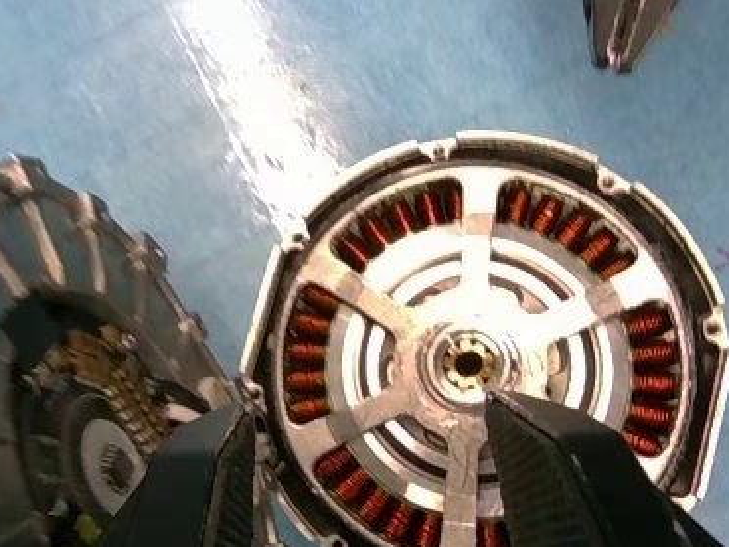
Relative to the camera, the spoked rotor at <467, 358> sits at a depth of 0.155 metres.
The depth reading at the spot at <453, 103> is 0.198 metres.
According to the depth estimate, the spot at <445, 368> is 0.155 metres from the camera.
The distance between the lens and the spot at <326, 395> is 0.159 metres.
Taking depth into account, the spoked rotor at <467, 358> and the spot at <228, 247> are 0.072 metres apart.
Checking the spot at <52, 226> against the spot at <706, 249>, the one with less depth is the spot at <52, 226>.
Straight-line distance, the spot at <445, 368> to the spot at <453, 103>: 0.075 metres.
